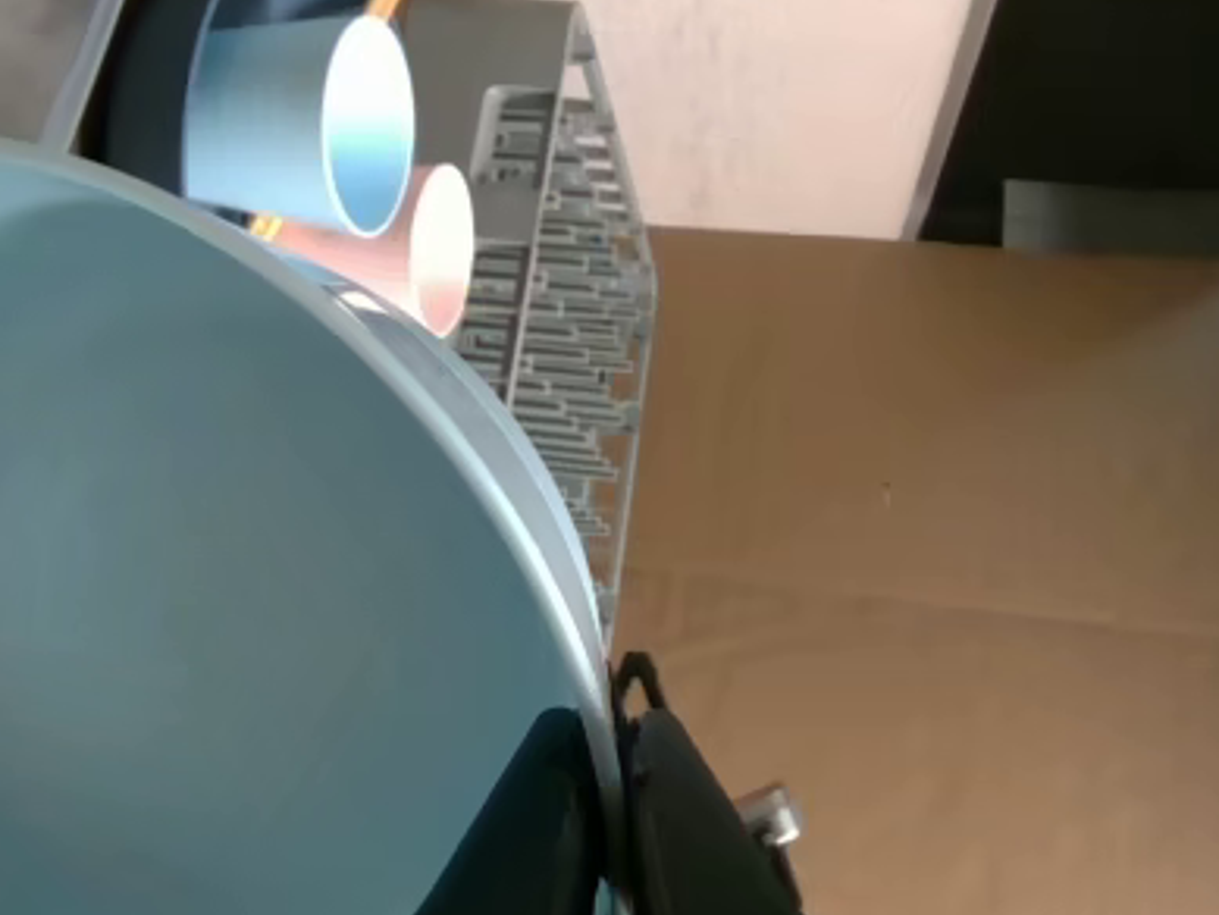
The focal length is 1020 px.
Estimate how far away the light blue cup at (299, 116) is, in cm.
34.2
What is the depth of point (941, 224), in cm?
114.8
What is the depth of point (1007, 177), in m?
1.092
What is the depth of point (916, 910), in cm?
98.1
